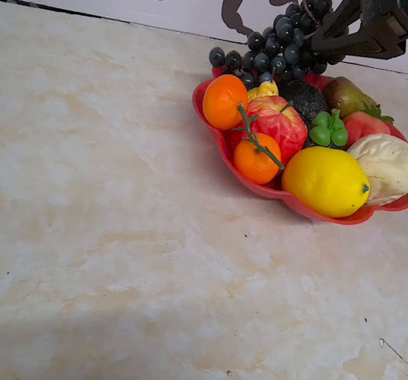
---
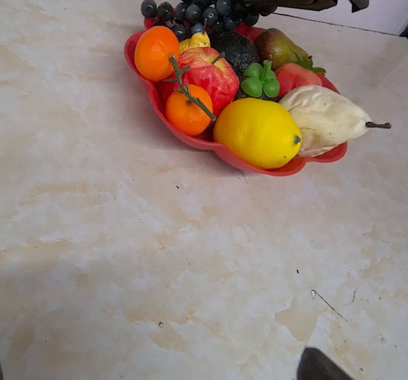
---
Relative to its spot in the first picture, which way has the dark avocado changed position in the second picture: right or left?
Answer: left
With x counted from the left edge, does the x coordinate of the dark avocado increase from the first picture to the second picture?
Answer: no
